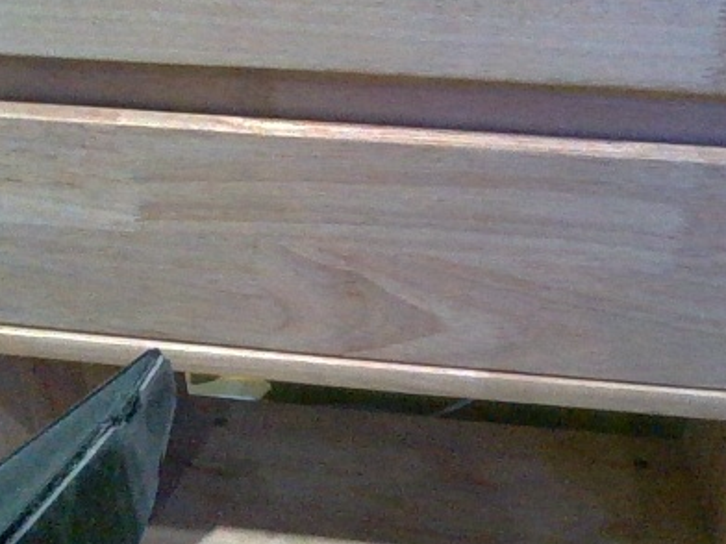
At what distance from the camera does the drawer fronts appear? Reply in plain English.
I'd estimate 0.324 m.
Left or right: where is the drawer fronts relative to the jaws? Reply in plain English.
Hmm, left.
